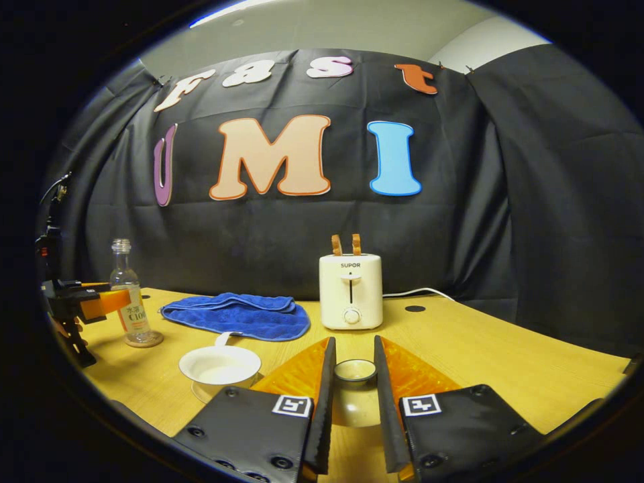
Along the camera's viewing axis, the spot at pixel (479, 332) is 32.2 cm out.
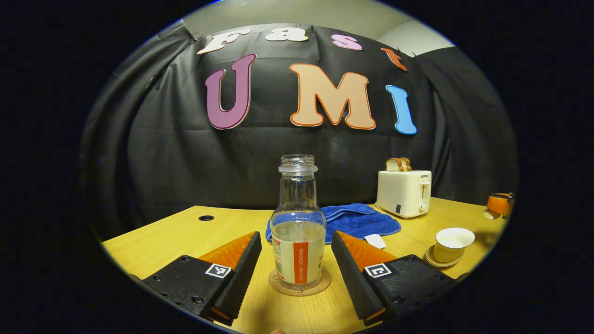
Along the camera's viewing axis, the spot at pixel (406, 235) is 24.1 cm out.
